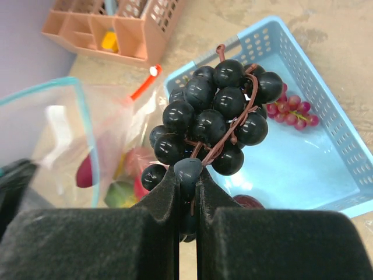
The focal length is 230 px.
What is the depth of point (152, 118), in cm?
46.0
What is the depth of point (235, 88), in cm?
13.9
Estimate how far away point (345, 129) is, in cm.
28.7
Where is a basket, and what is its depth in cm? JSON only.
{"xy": [326, 153], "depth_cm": 34.7}
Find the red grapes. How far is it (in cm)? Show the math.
Location: (289, 111)
Edge pixels: (286, 123), (303, 100)
Size in pixels = √((303 − 286)² + (123 − 100)²) = 29 px
Physical size ≈ 4.5 cm
Depth = focal length × physical size / size in pixels = 230 × 4.5 / 29 = 35.7 cm
